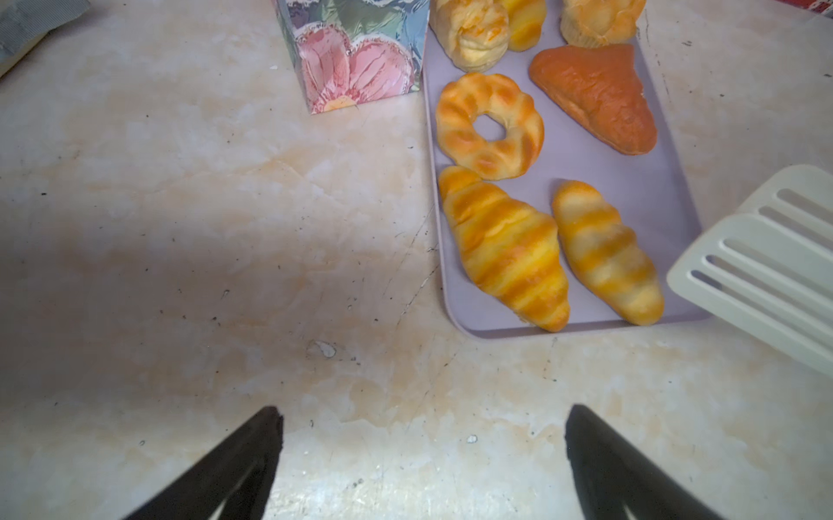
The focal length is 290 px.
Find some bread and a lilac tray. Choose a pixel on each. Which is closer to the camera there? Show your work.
Bread: at (504, 233), depth ≈ 21.5 cm
Lilac tray: at (640, 183), depth ≈ 30.5 cm
Compare the depths: 21.5 < 30.5
Closer: bread
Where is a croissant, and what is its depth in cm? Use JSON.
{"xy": [608, 262], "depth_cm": 23.6}
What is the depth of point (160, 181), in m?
0.23
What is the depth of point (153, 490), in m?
0.18
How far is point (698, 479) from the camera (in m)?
0.24
